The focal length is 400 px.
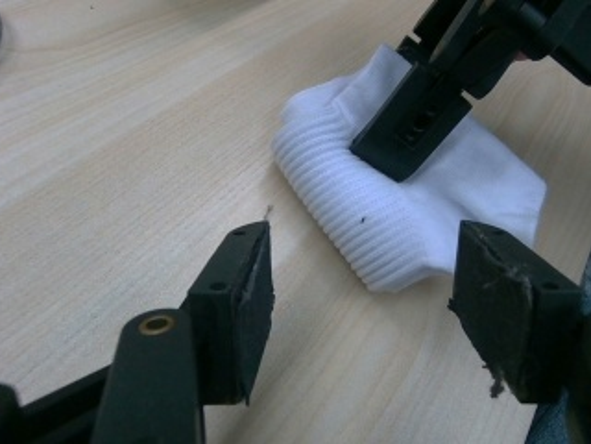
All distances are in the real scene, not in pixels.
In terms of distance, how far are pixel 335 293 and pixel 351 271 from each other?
0.039 ft

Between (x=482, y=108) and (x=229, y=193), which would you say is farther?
(x=482, y=108)

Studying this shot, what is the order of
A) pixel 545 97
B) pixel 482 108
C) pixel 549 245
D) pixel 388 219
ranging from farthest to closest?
pixel 545 97 → pixel 482 108 → pixel 549 245 → pixel 388 219

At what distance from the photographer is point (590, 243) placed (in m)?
0.191

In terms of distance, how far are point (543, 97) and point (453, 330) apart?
7.15 inches

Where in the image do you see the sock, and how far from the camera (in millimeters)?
[403, 209], 141 millimeters

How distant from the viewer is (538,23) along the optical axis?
0.108m

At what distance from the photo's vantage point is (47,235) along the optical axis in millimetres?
141

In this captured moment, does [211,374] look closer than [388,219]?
Yes

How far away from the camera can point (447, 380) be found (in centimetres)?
14.4

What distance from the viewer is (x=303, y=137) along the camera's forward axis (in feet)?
0.506

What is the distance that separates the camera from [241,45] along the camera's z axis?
206 millimetres

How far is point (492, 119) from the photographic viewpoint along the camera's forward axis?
8.72 inches

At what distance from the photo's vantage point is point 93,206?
149mm

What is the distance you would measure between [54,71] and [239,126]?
77mm

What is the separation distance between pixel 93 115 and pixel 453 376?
173 millimetres

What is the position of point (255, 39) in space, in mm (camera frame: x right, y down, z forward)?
(-20, -94, 210)

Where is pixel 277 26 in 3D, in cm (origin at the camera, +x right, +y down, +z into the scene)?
(-0.9, -10.6, 21.9)
